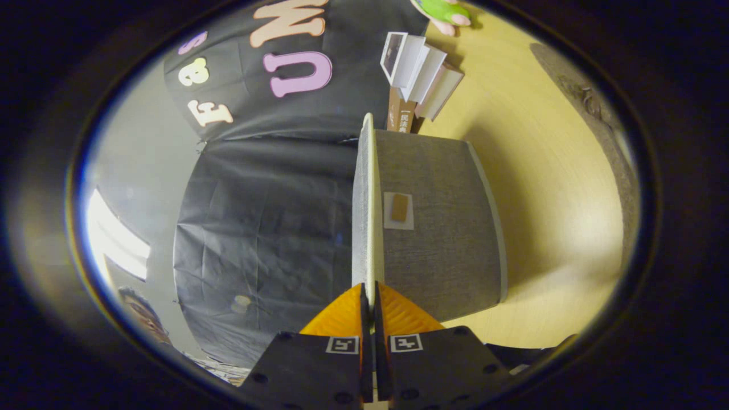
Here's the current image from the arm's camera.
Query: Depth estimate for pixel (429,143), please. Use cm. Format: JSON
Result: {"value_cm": 21.9}
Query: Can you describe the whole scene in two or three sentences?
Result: A gripper with orange fingers is at the edge of a grey fabric box with pale trim, which sits on a yellowish wooden surface. To the left is a wrinkled black sheet, with colourful letters on dark material near the top. Some folded white and grey card-like items and something green and pink are also near the top.
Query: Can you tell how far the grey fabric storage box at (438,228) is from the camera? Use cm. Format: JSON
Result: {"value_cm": 17.7}
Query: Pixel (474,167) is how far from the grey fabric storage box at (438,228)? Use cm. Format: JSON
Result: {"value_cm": 12.1}
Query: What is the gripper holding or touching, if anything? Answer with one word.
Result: Box
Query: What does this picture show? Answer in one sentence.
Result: It shows a wide-angle view of a gripper with orange fingers at the edge of a grey fabric box, with a black sheet and colourful letters on one side and a light wooden surface on the other.
